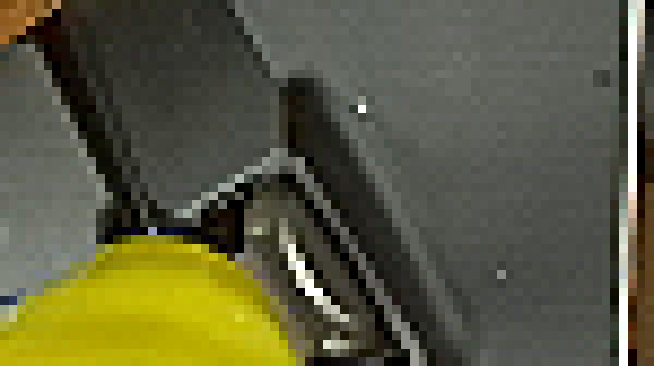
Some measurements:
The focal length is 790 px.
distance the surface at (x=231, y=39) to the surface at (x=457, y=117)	7.6 inches.
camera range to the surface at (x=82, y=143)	25.8 inches.
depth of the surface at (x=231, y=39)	24.0 inches.
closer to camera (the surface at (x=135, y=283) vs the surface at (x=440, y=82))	The surface at (x=135, y=283).
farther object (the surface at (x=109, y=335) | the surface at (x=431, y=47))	The surface at (x=431, y=47).
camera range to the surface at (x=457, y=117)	20.6 inches.
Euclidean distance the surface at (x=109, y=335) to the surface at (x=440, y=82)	16.9 inches.
